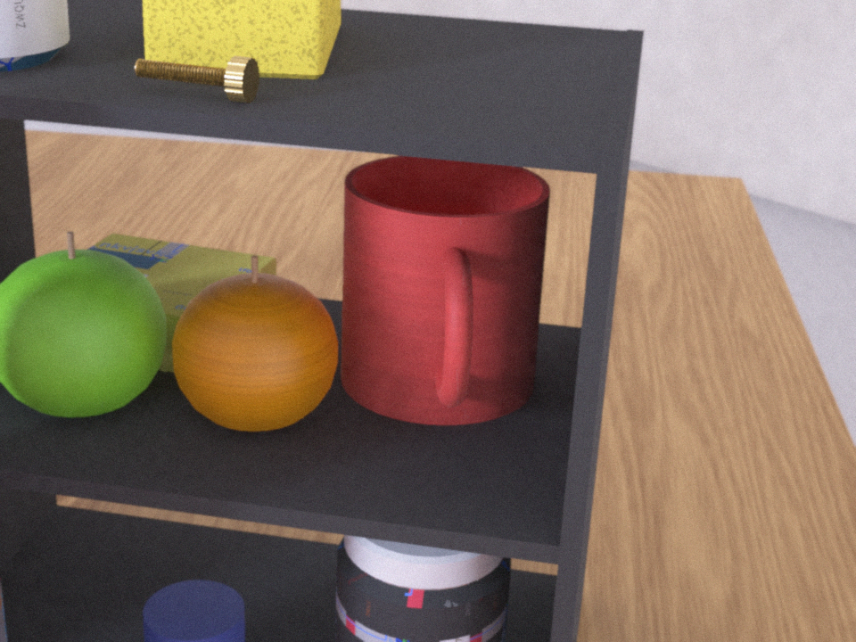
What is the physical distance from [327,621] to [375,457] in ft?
0.53

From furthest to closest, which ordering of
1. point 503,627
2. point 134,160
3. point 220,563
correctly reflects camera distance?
point 134,160 > point 220,563 > point 503,627

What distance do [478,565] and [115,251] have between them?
0.23 m

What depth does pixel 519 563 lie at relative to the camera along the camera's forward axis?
2.241 ft

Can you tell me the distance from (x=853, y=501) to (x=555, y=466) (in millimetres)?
337

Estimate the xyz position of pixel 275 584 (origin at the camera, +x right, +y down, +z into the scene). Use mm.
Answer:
(-76, 130, 644)

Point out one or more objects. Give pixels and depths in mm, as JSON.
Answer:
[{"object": "mug", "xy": [412, 283], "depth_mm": 490}]

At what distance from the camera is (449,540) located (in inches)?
17.52

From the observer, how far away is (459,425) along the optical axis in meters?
0.51

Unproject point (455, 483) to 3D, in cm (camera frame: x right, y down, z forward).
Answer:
(1.0, 5.9, 47.2)

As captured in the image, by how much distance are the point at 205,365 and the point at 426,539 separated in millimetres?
103

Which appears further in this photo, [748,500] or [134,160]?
[134,160]

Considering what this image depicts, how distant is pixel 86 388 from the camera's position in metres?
0.48

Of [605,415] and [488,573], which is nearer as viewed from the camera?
[488,573]

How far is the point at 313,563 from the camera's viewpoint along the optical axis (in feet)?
2.17

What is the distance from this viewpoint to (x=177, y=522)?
69.1 cm

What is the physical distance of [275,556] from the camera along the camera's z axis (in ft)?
2.18

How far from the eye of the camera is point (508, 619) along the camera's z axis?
62.6 centimetres
